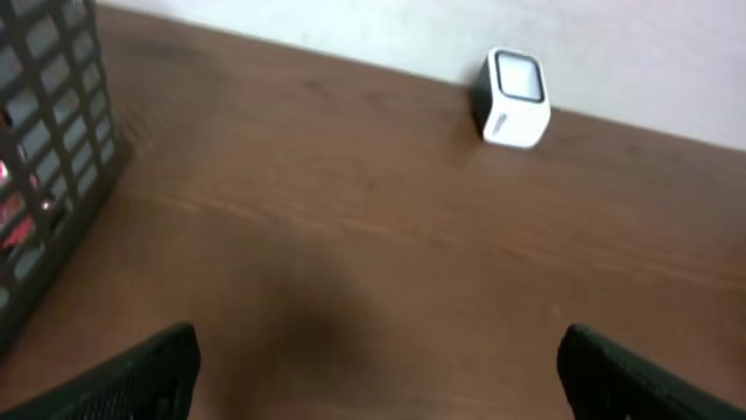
You point straight at the grey basket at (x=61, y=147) after moving 8.0 inches to the left and 0.1 inches up.
The remaining forward travel before the fingers are even with the grey basket is 6.5 inches.
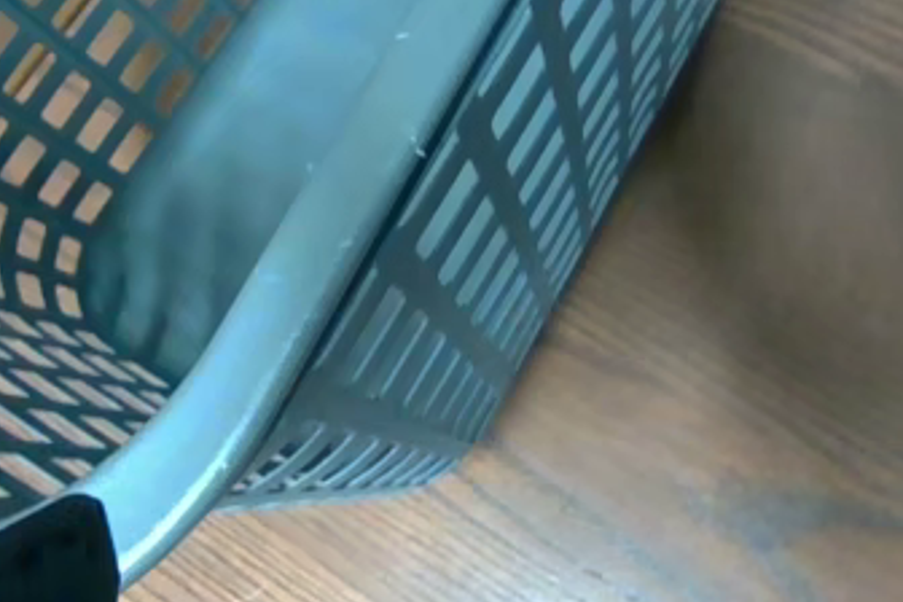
The remaining forward travel before the fingers are even with the grey basket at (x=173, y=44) is 14.6 inches.
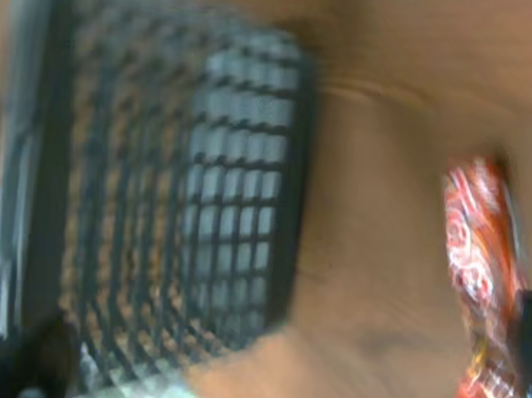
The remaining forward travel before the fingers are even with the basket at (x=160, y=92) is 11.6 inches.
